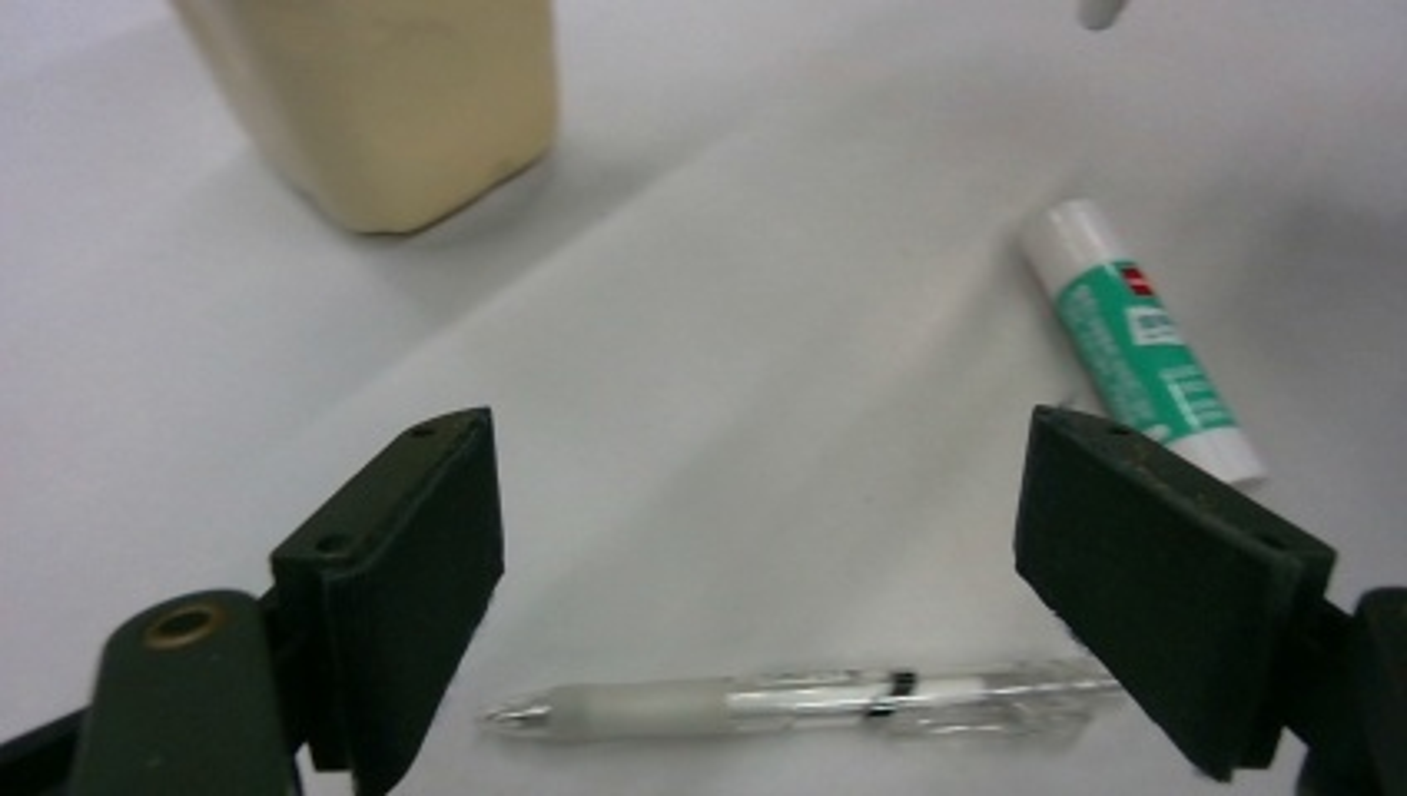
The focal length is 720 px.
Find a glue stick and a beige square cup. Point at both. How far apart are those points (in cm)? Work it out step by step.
Glue stick: at (1159, 396), depth: about 19.1 cm
Beige square cup: at (389, 91), depth: about 17.9 cm
Offset across the image: about 21.5 cm
Depth offset = 19.1 - 17.9 = 1.2 cm
Distance = sqrt(offset across the image^2 + depth offset^2) = sqrt(21.5^2 + 1.2^2) = 21.5 cm
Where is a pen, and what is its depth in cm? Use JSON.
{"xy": [1017, 698], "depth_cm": 16.5}
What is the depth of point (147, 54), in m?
0.26
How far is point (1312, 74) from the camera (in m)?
0.32
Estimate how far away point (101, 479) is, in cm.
17.8
